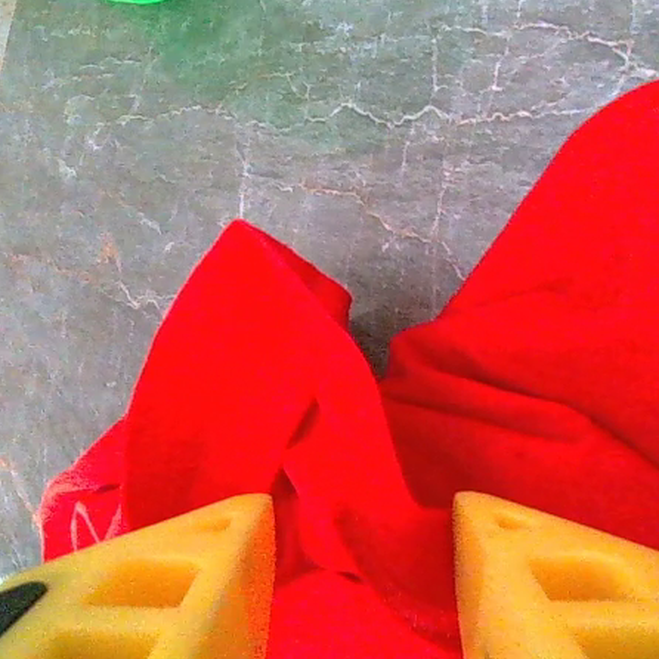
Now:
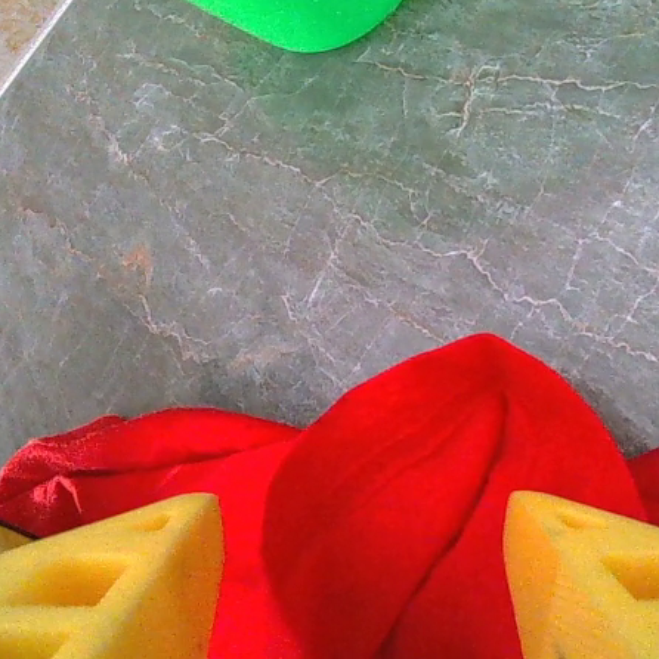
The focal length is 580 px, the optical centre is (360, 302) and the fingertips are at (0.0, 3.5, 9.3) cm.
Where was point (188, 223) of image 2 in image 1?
[133, 200]
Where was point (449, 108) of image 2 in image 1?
out of view
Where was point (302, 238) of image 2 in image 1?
[219, 164]
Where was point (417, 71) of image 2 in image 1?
out of view
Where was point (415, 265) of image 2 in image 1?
[311, 138]
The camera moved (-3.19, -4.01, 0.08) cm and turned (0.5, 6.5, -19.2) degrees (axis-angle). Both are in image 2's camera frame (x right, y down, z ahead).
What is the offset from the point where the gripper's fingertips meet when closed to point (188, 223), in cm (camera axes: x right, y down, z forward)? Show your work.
In image 1: (133, 200)
Lens distortion: small
Without the rotation = (133, 200) rotated by (-0.5, -6.5, 19.2) degrees = (104, 117)
Disparity in y = 117 - 223 = -106 px
Pixels from centre = 117 - 302 = -185 px
Depth = (focal length · move down - pixels from centre · move ahead) / disparity = (580 · (-4.01) - (-185) · 0.08) / (-106) = (-2325.8 - (-14.8)) / (-106) = -2311 / (-106) = 21.8 cm
Right of the camera = (x - centre x) · depth / focal length = (188 - 360) · 21.8 / 580 = -6.5 cm
Down from the camera = (y - centre y) · depth / focal length = (223 - 302) · 21.8 / 580 = -3.0 cm
Offset = (right, down, depth) - fingertips = (-6.5, -3.0, 21.8) - (0.0, 3.5, 9.3) = (-6.5, -6.5, 12.5) cm
Would the fingertips close on that exact spot? no
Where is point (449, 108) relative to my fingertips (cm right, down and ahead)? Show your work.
In image 1: out of view, so can't triangulate
Depth by eye ≈ 16.7 cm
Right of the camera = (x - centre x) · depth / focal length = (449 - 360) · 16.7 / 580 = 2.6 cm
Down from the camera = (y - centre y) · depth / focal length = (108 - 302) · 16.7 / 580 = -5.6 cm
Offset = (right, down, depth) - fingertips = (2.6, -5.6, 16.7) - (0.0, 3.5, 9.3) = (2.6, -9.1, 7.4) cm
Would the fingertips close on that exact spot? no
